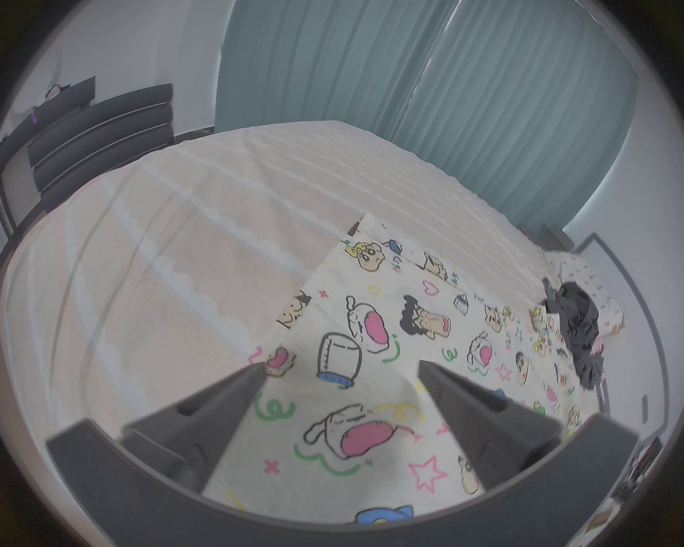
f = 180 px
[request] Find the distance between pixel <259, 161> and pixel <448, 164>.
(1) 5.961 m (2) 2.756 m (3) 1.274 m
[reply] 3
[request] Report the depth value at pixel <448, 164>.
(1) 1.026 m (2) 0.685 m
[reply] 1
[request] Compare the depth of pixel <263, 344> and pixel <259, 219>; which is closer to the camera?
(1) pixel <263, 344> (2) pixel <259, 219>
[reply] 1
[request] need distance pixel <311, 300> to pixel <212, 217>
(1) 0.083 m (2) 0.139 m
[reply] 2
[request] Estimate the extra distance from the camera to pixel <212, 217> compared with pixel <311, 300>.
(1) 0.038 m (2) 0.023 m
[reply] 2
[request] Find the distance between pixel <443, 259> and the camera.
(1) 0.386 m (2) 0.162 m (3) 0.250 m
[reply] 3
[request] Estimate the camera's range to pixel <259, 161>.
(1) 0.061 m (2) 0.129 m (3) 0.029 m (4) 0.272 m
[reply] 4
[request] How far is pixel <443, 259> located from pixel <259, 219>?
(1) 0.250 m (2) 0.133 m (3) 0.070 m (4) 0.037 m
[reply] 1
